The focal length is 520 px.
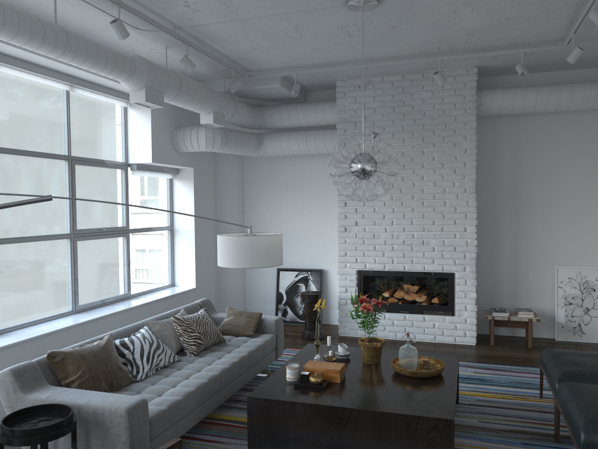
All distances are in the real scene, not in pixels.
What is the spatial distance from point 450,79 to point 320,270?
2.98 m

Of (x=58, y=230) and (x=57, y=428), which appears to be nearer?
(x=57, y=428)

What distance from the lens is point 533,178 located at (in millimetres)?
6324

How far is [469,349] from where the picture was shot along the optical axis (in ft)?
19.3

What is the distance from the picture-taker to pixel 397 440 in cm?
310

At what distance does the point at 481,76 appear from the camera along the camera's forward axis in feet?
21.0

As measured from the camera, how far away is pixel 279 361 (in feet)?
18.0

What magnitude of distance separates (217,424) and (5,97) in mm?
20488

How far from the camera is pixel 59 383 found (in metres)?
3.38

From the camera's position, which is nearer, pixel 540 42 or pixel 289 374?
pixel 289 374

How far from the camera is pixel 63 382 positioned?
10.9ft

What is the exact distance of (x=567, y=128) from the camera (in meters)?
6.19

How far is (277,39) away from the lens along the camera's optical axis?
4904 millimetres

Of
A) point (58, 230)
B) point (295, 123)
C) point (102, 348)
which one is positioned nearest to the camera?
point (102, 348)

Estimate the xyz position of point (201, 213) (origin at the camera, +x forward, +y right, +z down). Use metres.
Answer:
(6.99, -1.31, -0.15)

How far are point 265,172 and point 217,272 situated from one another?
5.17 ft

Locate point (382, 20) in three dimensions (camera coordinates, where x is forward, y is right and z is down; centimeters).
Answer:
(444, 72, -174)

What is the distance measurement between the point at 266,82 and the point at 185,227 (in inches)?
84.8

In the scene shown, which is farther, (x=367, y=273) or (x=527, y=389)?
(x=367, y=273)

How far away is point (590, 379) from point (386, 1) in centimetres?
312

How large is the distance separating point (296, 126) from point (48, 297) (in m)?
18.7

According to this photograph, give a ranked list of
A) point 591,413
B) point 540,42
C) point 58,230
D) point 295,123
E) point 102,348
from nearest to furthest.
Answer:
point 591,413, point 102,348, point 540,42, point 295,123, point 58,230

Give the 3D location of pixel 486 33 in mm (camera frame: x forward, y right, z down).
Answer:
(4803, 1741, -1768)
